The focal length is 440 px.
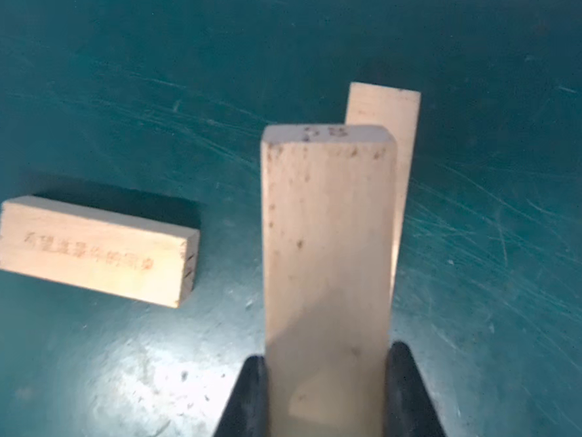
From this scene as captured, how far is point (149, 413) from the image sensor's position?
0.20 meters

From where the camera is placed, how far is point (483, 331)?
0.17m

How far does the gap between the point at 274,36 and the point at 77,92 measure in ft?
0.28

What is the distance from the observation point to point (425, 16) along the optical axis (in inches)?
6.06

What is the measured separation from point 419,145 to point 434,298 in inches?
2.11

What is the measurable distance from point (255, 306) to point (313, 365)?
0.319 ft

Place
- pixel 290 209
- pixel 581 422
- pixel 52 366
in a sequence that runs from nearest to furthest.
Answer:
1. pixel 290 209
2. pixel 581 422
3. pixel 52 366

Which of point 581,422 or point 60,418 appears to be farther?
point 60,418

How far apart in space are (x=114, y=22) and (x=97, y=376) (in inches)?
5.33

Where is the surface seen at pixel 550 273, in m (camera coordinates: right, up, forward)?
(0.095, -0.017, 0.166)

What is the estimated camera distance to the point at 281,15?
161 millimetres

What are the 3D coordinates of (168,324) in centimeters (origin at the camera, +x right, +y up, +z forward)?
(-4.9, -3.8, 19.0)

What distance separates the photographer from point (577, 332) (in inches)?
6.63

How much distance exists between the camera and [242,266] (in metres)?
0.18

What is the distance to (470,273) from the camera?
0.17 metres

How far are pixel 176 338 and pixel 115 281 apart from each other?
0.113ft

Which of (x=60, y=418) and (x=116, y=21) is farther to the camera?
(x=60, y=418)

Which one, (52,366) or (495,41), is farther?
(52,366)

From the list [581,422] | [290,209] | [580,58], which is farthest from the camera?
[581,422]

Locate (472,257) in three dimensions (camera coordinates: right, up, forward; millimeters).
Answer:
(68, -12, 168)

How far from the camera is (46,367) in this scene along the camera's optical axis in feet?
0.66

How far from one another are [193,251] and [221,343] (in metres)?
0.04

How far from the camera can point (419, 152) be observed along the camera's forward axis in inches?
6.43
